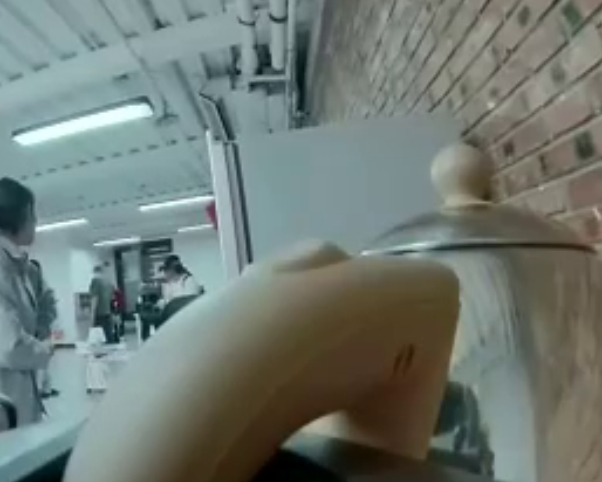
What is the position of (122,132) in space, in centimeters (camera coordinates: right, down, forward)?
(-153.2, -101.1, 282.0)

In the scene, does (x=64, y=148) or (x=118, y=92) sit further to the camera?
(x=64, y=148)

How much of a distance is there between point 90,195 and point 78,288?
3.243 feet

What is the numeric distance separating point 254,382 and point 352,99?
1777 mm

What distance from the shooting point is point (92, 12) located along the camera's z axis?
1642 mm

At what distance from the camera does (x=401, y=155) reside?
77.0 cm

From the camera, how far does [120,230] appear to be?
3.233 m

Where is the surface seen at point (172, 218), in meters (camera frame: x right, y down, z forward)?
(-1.250, -0.227, 3.351)

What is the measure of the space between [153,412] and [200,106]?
131.00 inches

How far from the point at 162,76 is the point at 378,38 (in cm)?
182.7

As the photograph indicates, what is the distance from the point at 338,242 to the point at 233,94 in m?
2.195

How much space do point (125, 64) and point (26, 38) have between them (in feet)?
2.232

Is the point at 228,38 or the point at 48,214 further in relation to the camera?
the point at 48,214

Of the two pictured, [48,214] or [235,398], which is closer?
[235,398]

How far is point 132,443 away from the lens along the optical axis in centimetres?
5.4

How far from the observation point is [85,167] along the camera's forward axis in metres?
2.991

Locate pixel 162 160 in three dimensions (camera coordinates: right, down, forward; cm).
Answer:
(-130.3, -81.0, 323.5)

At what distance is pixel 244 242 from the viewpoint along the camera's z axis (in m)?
0.719

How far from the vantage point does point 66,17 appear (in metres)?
1.590

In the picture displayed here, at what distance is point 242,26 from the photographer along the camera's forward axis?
5.568ft

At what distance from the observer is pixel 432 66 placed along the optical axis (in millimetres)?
945

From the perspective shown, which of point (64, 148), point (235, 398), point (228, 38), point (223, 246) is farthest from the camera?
point (64, 148)

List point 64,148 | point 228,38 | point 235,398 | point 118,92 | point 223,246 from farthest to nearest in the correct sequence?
point 64,148 > point 118,92 > point 228,38 > point 223,246 > point 235,398
